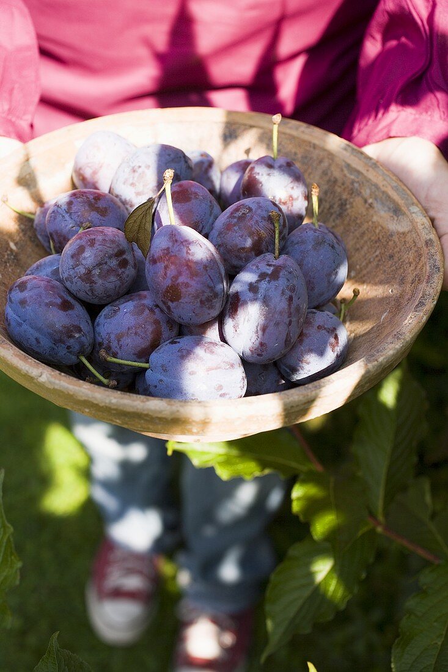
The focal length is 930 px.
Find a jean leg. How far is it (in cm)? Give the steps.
Location: (227, 537)
Opposite edges: (220, 611), (232, 479)
Size in the image = sqrt((232 - 220)**2 + (611 - 479)**2) = 133 px
Physical size ~ 19.6 cm
Depth = focal length * physical size / size in the image = 930 * 19.6 / 133 = 137.1 cm
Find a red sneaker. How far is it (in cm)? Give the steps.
Location: (121, 593)
Opposite edges: (116, 646), (124, 549)
Size in the image = sqrt((124 - 116)**2 + (646 - 549)**2) = 97 px
Physical size ~ 15.0 cm
Depth = focal length * physical size / size in the image = 930 * 15.0 / 97 = 143.8 cm
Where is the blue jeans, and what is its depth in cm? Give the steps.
Location: (199, 522)
Opposite edges: (72, 427), (266, 577)
Size in the image = sqrt((266 - 72)**2 + (577 - 427)**2) = 245 px
Physical size ~ 36.6 cm
Depth = focal length * physical size / size in the image = 930 * 36.6 / 245 = 138.9 cm
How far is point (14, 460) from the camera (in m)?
1.574
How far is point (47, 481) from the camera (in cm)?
155.8
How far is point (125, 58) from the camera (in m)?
1.120
